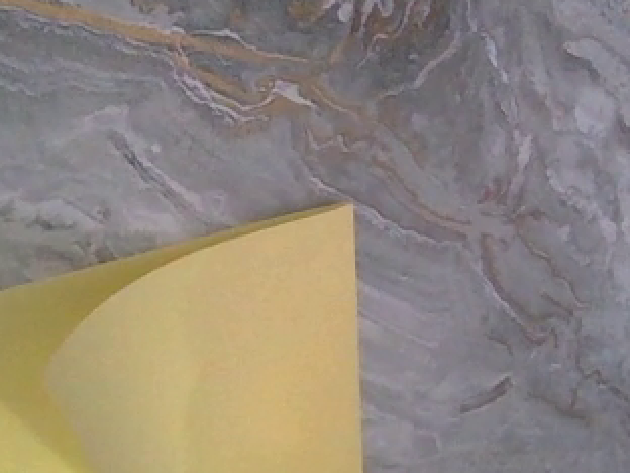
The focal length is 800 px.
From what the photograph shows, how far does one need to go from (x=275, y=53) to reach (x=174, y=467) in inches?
3.35

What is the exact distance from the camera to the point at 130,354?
0.488 feet

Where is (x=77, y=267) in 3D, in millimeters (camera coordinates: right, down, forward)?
(-41, 6, 140)

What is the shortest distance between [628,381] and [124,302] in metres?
0.217

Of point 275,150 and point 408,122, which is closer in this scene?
point 275,150

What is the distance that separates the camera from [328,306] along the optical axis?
180 mm

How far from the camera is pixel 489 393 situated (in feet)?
0.756

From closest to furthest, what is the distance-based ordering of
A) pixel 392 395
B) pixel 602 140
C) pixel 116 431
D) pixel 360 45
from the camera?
pixel 116 431, pixel 360 45, pixel 392 395, pixel 602 140

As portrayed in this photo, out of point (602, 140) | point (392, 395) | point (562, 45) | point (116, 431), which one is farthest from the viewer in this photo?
point (602, 140)

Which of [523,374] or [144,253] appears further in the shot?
[523,374]

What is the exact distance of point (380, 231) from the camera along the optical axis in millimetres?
188

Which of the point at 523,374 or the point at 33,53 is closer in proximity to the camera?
the point at 33,53

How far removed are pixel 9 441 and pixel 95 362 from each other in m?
0.019

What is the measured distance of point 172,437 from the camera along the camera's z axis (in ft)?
0.518

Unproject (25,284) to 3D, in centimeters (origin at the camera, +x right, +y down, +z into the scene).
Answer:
(-4.8, 0.8, 13.4)

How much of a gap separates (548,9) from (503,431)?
0.125 m

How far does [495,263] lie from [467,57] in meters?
0.058

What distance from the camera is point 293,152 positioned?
16.6 centimetres

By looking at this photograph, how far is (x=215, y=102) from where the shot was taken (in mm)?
152

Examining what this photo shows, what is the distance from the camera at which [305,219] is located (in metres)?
0.171

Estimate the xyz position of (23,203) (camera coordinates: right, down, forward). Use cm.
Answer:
(-4.7, -0.5, 13.2)

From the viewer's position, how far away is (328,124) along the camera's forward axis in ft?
0.562
